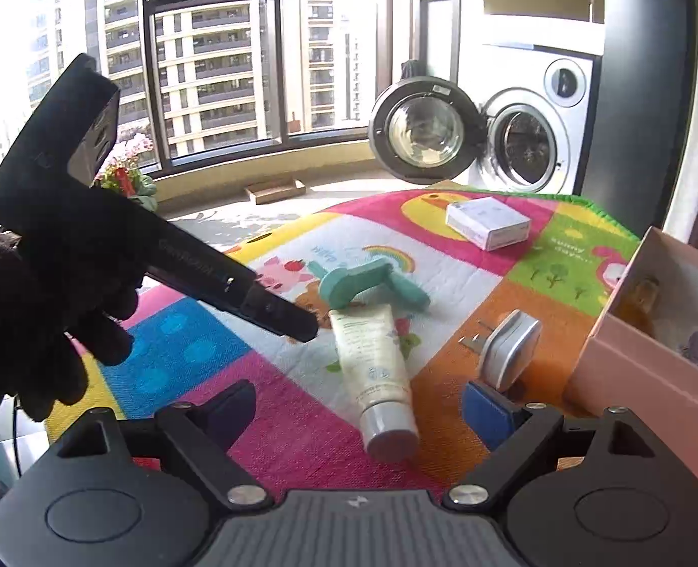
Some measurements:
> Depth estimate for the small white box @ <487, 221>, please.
Roughly 0.361 m from the viewpoint.
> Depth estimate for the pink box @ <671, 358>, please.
Roughly 0.140 m from the viewpoint.
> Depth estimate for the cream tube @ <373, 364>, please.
Roughly 0.210 m from the viewpoint.
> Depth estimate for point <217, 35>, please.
Roughly 1.616 m from the viewpoint.
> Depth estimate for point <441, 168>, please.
Roughly 1.593 m from the viewpoint.
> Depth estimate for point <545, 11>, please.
Roughly 1.067 m from the viewpoint.
